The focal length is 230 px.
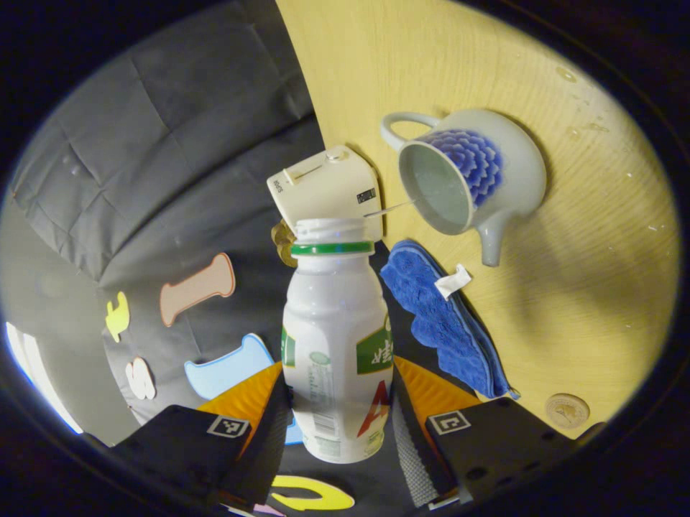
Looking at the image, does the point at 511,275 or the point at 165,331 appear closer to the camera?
the point at 511,275

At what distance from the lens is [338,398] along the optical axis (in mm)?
90

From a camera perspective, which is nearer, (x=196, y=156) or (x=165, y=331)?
(x=196, y=156)

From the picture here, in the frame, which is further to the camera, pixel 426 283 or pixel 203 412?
pixel 426 283

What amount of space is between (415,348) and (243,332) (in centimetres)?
41.2

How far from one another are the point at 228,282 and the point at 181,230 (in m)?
0.318

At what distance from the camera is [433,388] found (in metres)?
0.093

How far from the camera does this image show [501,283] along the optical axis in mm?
204

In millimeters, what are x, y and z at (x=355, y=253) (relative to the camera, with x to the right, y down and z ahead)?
(5, -2, 99)

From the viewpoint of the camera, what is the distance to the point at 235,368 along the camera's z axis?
18.52 inches

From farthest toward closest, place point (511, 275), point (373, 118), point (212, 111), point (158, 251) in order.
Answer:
point (158, 251)
point (212, 111)
point (373, 118)
point (511, 275)

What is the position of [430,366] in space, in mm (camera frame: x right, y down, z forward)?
(196, 272, 436)

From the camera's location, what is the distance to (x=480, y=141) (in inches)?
3.31

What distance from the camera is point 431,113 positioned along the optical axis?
144 mm

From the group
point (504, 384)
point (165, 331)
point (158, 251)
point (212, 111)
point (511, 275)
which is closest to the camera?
point (511, 275)

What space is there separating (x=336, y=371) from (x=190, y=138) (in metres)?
0.725

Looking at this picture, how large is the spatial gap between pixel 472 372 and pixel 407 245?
296mm

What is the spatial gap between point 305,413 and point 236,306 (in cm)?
51.2

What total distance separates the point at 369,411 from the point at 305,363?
0.049 m

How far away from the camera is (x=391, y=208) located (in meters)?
0.377

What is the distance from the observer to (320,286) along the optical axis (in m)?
0.096

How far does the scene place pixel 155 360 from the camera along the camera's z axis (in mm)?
516

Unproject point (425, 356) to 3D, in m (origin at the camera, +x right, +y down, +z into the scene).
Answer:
(0.180, 0.243, 0.443)
